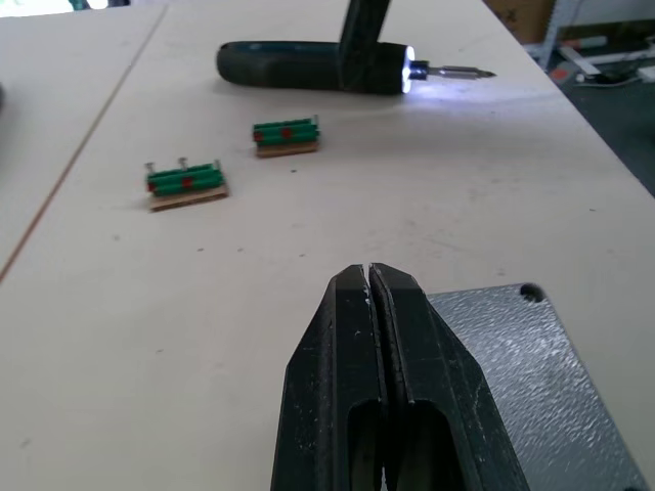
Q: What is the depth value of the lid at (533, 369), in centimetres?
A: 12.3
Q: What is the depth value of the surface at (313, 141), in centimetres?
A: 29.4
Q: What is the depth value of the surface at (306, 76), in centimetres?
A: 33.9
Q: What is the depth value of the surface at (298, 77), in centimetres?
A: 34.2
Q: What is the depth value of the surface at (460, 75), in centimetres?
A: 34.7
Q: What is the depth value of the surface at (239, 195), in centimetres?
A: 27.3
